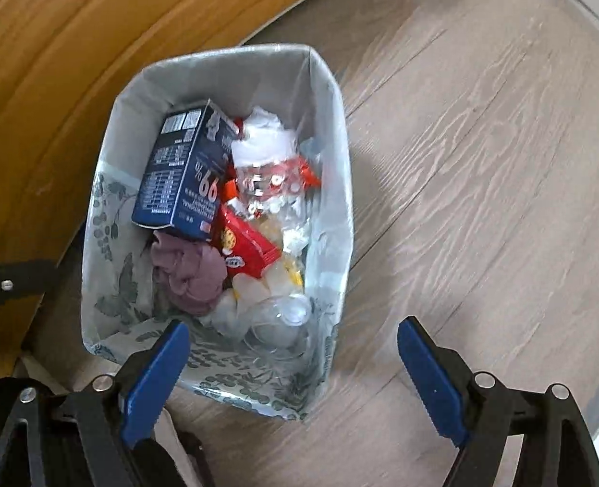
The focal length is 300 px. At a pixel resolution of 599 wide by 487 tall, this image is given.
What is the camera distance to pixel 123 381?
0.236ft

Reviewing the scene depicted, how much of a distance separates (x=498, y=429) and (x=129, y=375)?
0.11 metres

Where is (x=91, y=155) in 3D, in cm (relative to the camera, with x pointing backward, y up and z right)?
(-30.3, 11.5, -27.0)

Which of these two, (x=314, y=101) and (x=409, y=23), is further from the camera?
(x=409, y=23)

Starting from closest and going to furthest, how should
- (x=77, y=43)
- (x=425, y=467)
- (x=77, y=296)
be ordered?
(x=77, y=43) < (x=425, y=467) < (x=77, y=296)

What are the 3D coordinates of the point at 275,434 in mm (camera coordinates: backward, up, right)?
(-369, -279, -33)

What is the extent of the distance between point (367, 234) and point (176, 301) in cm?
25.5

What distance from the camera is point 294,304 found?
329mm

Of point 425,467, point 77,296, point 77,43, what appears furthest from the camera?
point 77,296

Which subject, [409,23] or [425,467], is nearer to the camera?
[425,467]

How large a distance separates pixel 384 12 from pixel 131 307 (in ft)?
2.02

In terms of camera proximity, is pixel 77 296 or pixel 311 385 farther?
pixel 77 296

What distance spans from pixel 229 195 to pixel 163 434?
1.187ft

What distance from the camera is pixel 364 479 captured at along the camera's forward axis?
13.60 inches

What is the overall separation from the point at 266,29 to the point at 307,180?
1.087 feet

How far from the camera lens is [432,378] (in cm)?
8.2

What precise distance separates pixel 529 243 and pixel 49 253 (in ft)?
2.44

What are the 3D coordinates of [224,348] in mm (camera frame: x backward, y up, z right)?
(-292, -110, -79)

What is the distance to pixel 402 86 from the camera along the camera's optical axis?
400 millimetres

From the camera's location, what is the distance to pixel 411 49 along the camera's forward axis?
40.5 cm

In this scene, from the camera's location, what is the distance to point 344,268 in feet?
0.61

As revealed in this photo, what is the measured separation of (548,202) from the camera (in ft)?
1.17

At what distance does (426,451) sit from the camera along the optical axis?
0.34 meters
